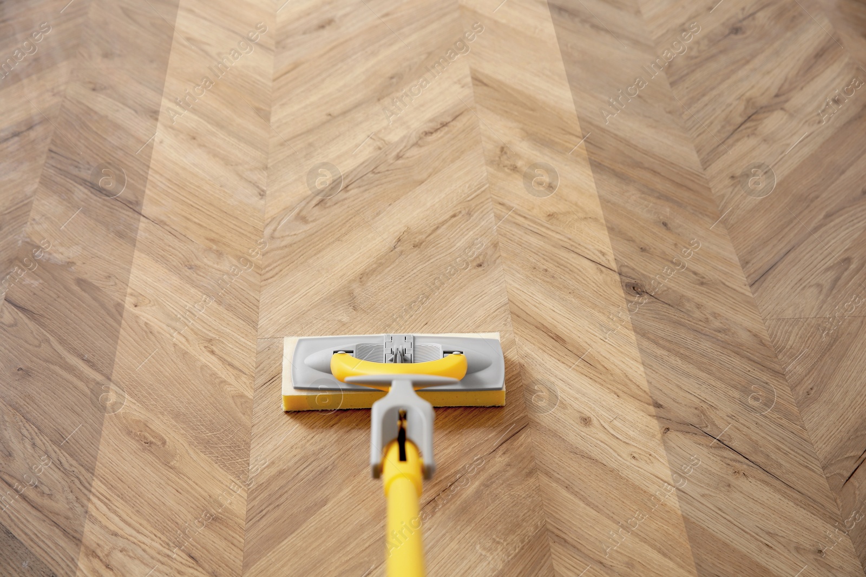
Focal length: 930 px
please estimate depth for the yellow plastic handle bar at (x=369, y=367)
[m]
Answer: about 1.072m
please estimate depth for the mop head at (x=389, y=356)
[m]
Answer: about 1.110m
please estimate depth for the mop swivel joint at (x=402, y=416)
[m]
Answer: about 0.994m
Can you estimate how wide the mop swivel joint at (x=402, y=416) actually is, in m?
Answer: about 0.067m
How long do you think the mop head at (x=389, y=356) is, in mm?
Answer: about 272mm
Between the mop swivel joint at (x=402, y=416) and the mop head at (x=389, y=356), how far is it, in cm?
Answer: about 13.0cm
